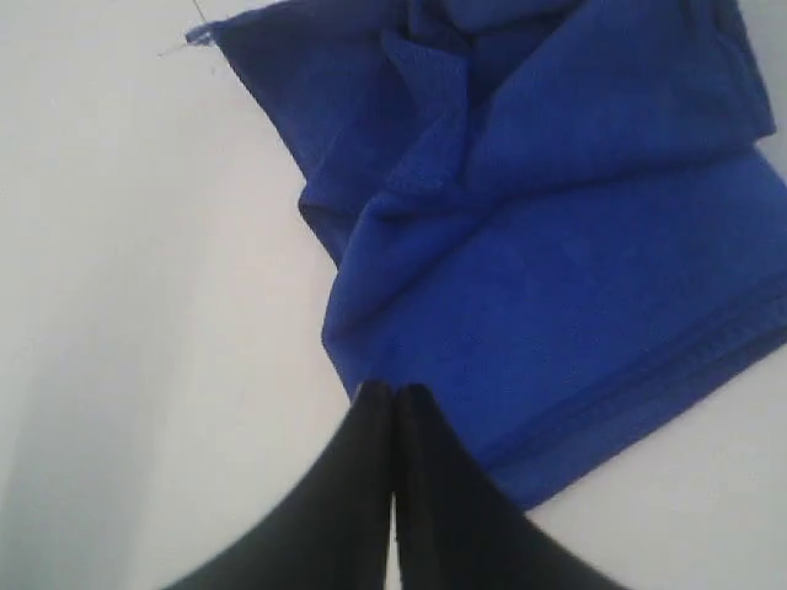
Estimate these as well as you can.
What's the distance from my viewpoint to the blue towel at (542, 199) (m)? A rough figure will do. Around 0.23m
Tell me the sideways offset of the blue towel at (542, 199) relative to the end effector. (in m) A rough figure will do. Right by 0.06m
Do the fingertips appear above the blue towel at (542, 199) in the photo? No
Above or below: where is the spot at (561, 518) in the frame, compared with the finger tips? Below
